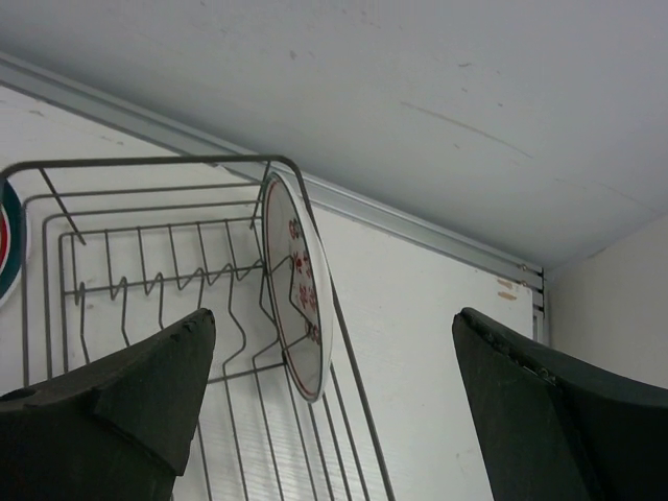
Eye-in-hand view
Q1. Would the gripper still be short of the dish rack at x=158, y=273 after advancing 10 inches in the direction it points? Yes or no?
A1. no

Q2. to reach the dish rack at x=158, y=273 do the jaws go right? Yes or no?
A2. no

